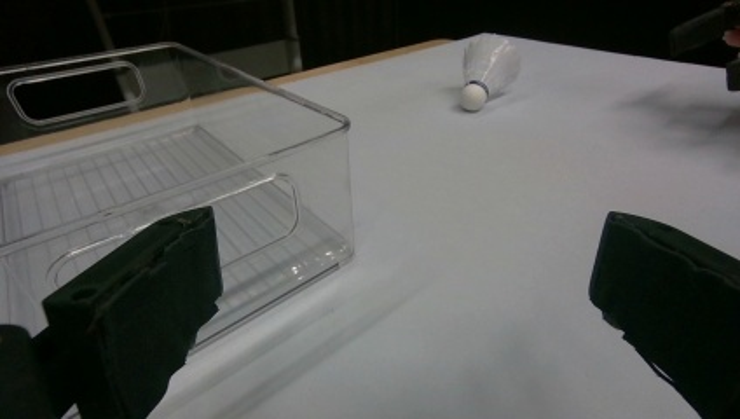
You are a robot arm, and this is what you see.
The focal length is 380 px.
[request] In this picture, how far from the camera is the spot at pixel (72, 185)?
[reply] 0.284 m
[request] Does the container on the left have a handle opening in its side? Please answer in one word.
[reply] Yes
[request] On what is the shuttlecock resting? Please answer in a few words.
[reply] On a white tabletop surface
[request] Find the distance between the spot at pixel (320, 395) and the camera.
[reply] 0.148 m
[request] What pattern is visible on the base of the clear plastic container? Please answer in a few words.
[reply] Parallel ridged lines
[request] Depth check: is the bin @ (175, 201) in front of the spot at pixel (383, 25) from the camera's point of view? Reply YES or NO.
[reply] YES
